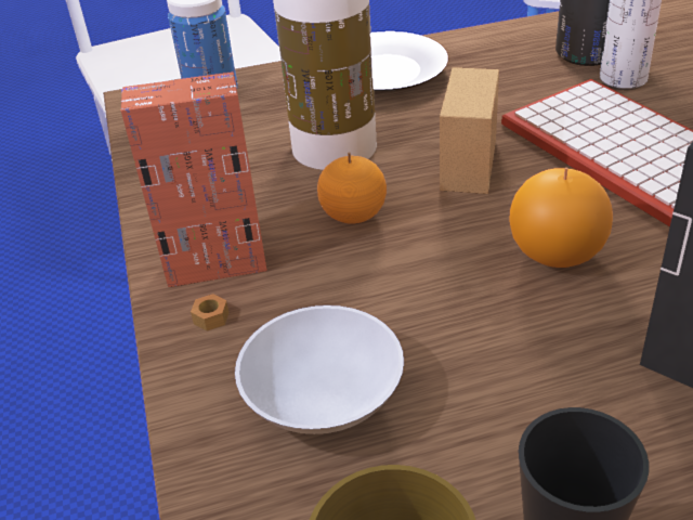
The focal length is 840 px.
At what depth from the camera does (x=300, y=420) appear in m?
0.593

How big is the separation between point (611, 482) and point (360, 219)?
1.141 ft

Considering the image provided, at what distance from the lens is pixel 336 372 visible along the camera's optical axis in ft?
2.054

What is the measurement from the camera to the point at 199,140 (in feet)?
2.097

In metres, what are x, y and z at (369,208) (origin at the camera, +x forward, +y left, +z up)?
(0.745, -0.021, 0.045)

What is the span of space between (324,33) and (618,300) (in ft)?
1.133

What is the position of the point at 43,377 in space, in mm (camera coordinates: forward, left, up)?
(1862, 656, -255)

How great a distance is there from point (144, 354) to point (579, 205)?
1.177ft

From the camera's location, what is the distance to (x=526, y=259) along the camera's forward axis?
718 mm

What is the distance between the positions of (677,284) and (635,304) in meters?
0.113

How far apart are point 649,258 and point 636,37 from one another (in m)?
0.302

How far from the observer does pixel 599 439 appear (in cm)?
47.4

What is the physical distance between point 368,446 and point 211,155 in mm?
250

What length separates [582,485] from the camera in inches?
19.62

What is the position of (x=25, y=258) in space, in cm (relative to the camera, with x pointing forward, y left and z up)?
(219.7, 82.1, 0.4)

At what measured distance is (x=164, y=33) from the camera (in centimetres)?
211.3

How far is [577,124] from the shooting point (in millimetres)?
851

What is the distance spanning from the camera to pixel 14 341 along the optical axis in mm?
1957
